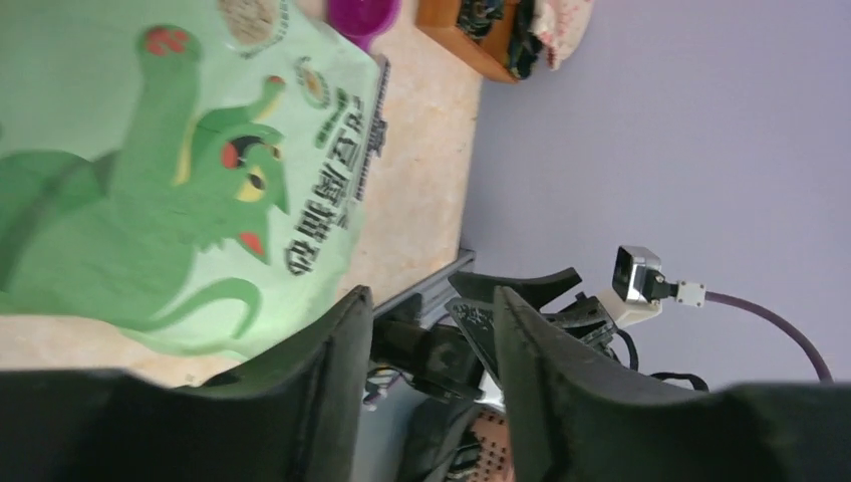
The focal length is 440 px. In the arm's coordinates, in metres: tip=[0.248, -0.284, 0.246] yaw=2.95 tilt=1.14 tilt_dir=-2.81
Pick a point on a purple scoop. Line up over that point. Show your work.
Purple scoop: at (361, 19)
Where the gripper would land: (137, 216)
Error right in the picture ≈ 0.218 m
Error up in the picture ≈ 0.109 m
Picture right, in the arm's axes = (cos(yaw), sin(yaw)) = (cos(2.95), sin(2.95)) = (-0.982, 0.190)
Picture up, in the arm's axes = (-sin(yaw), cos(yaw)) = (-0.190, -0.982)
Move = error right * picture right + error up * picture up = 0.218 * (-0.982, 0.190) + 0.109 * (-0.190, -0.982) = (-0.235, -0.066) m
Goal = tip + move = (0.248, -0.284) + (-0.235, -0.066) = (0.013, -0.350) m
Distance to move = sqrt((-0.235)^2 + (-0.066)^2) = 0.244 m
Lined up already (within 0.02 m)? 0.244 >= 0.02, so no
